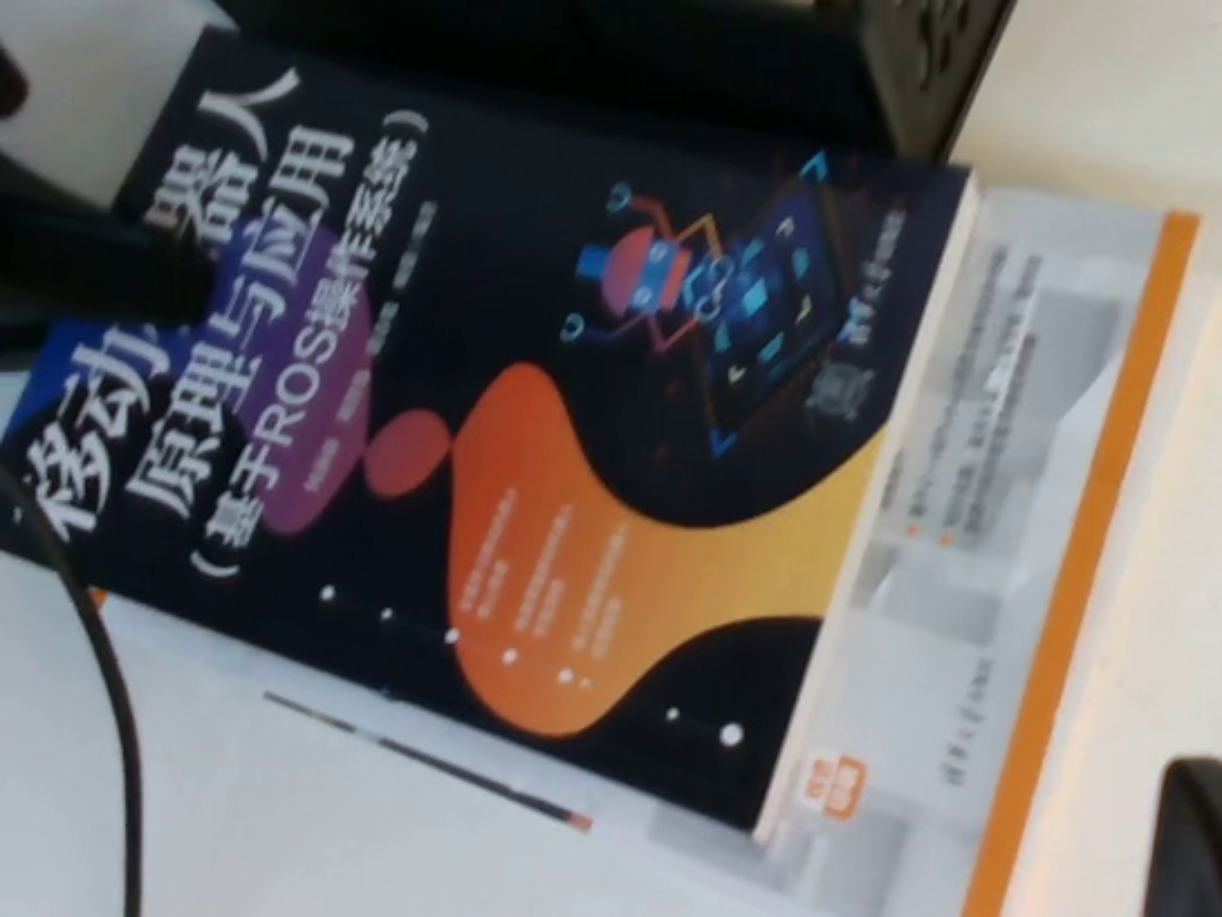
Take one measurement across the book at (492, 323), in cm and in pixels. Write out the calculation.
Actual size ≈ 16.6 cm
Opposite edges: (373, 687), (563, 107)
Apparent size = √((563 - 373)² + (687 - 107)²) = 610 px
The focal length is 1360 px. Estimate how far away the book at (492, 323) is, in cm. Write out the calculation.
Distance = focal length × actual size / apparent size = 1360 × 16.6 / 610 = 37.0 cm
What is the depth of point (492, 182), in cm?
37.8
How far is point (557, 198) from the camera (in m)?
0.37
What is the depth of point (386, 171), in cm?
39.0
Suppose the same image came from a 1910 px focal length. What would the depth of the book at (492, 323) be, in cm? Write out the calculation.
Distance = focal length × actual size / apparent size = 1910 × 16.6 / 610 = 52.0 cm
